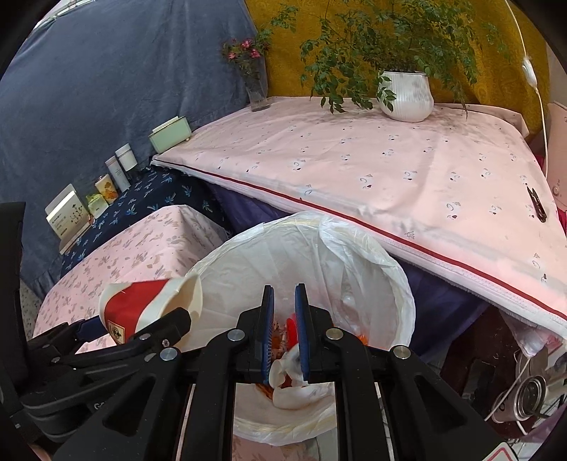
> Locate the higher pink-covered table with one point.
[389, 170]
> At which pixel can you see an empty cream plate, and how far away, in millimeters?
no empty cream plate visible
> Could you estimate how far the surface at [228, 172] is from the camera in millimeters?
417
